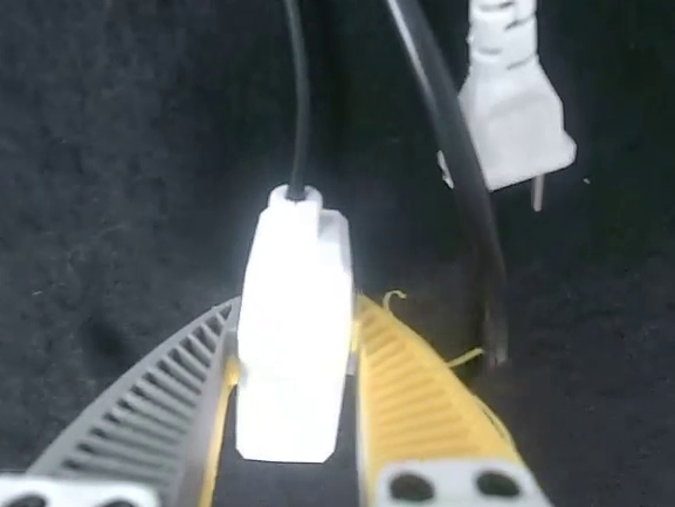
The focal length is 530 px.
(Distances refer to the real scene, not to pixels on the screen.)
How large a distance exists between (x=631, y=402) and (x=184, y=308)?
0.444 feet

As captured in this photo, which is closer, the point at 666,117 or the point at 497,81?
the point at 497,81

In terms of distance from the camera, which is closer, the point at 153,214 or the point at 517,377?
the point at 153,214

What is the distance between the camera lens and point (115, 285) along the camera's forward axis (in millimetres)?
129

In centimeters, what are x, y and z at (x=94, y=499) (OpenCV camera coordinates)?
(-3.1, 3.2, 6.9)

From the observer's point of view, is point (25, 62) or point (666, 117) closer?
point (25, 62)

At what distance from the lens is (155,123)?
11.1cm

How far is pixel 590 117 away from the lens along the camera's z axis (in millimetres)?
120

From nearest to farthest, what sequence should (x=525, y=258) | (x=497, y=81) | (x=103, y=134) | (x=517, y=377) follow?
(x=497, y=81)
(x=103, y=134)
(x=525, y=258)
(x=517, y=377)

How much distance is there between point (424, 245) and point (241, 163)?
4.9cm

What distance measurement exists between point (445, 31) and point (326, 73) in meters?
0.025

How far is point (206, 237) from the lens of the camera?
0.126 meters

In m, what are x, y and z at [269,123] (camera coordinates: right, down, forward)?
(-0.015, -0.028, 0.113)

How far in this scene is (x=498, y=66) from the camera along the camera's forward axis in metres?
0.089

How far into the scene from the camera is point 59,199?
0.117 m

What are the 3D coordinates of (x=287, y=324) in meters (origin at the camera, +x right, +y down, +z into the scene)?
(-0.010, 0.015, 0.109)

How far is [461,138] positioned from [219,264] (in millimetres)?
68

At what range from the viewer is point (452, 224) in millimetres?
130

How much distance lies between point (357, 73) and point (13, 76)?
0.228ft

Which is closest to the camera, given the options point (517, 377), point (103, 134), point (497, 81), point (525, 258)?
point (497, 81)

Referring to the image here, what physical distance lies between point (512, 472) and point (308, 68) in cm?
7.9

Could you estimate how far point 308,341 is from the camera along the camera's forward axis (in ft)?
0.361

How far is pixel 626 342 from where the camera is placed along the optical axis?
155 mm
